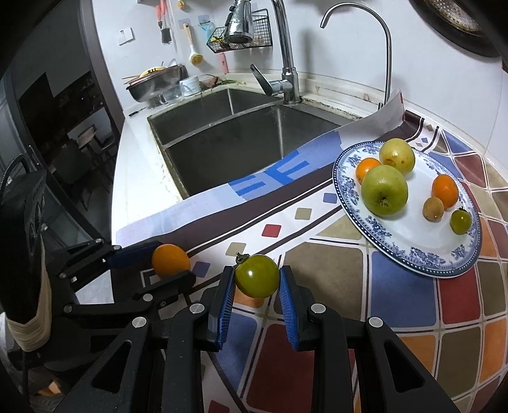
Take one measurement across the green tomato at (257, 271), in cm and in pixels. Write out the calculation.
True span ≈ 2.6 cm
Edges: (256, 298), (258, 254)
Span in the image = √((258 − 256)² + (298 − 254)²) = 44 px
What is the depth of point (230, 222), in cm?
19.9
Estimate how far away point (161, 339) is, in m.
0.06
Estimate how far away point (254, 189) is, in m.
0.24
